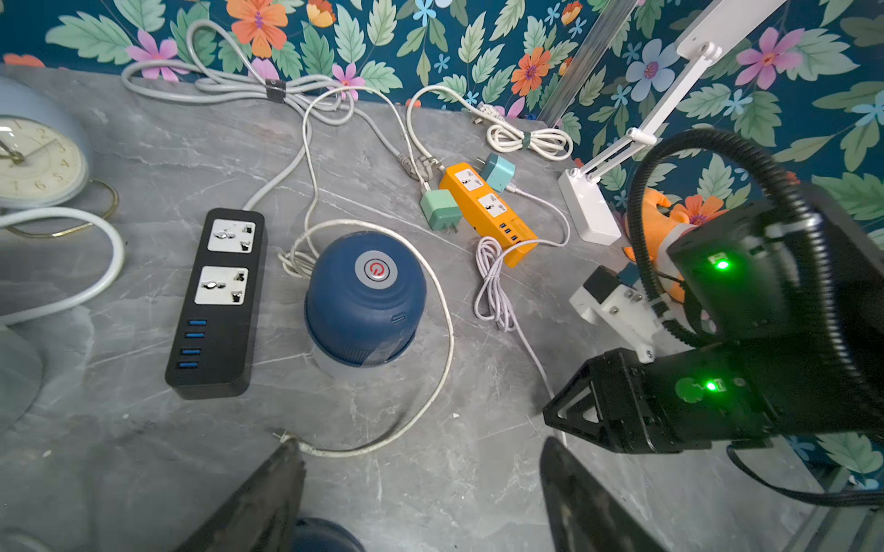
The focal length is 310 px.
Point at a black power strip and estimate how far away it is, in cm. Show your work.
Pixel: (216, 300)
Edge pixels: (204, 397), (228, 209)
Apparent size = sqrt((228 - 204)^2 + (397 - 209)^2) = 190 px
Actual size ≈ 15.8 cm
Depth = focal length * actual size / apparent size = 310 * 15.8 / 190 = 25.8 cm
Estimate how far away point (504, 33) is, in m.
0.536
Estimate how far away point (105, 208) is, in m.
0.287
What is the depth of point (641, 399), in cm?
21.7
